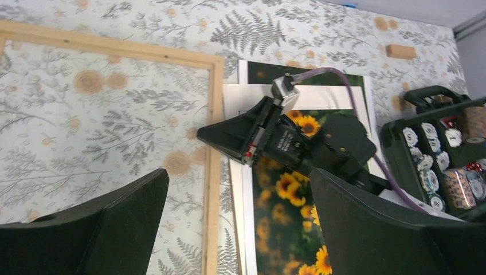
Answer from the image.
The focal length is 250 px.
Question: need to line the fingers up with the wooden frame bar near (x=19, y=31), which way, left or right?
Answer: left

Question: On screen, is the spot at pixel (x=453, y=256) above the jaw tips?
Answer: no

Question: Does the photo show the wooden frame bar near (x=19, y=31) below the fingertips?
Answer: no

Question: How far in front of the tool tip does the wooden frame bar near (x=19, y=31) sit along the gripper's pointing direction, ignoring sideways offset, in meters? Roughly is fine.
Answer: 0.27

